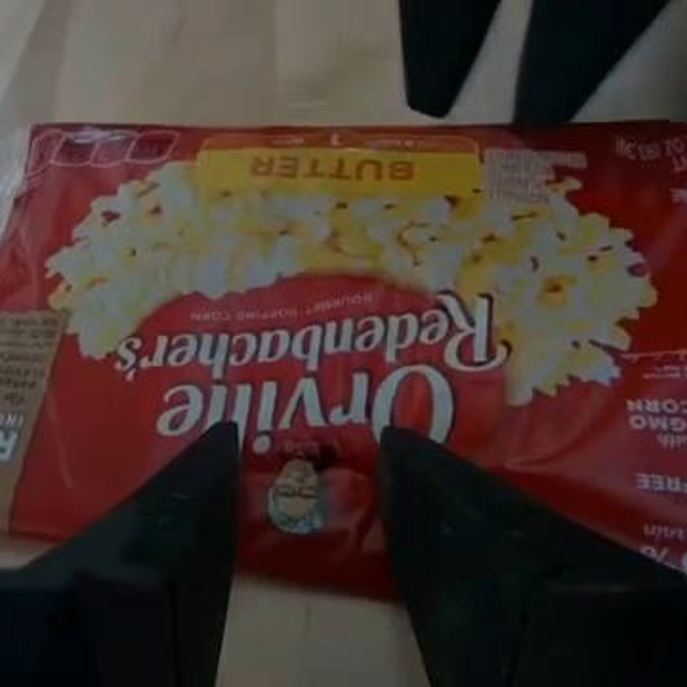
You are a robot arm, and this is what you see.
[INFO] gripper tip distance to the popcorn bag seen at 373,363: 1.9 cm
